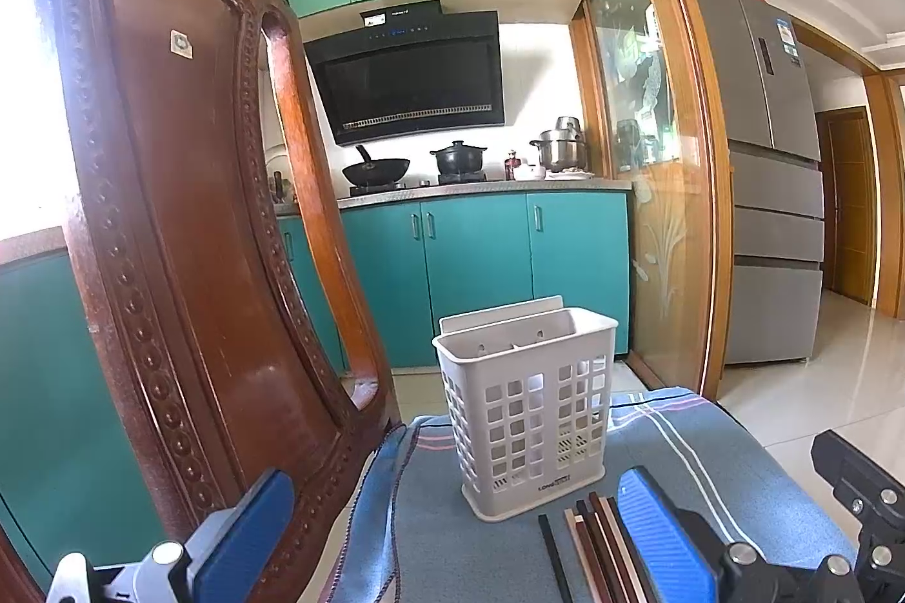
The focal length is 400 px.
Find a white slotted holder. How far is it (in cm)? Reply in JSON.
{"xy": [526, 411], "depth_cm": 29.8}
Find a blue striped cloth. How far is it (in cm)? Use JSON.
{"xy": [472, 588], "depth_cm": 25.2}
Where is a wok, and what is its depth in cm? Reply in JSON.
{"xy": [375, 171], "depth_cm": 155.9}
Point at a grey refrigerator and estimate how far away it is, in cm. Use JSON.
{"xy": [768, 202], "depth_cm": 117.0}
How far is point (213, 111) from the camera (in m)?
0.193
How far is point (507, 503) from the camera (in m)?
0.324
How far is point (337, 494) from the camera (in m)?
0.267
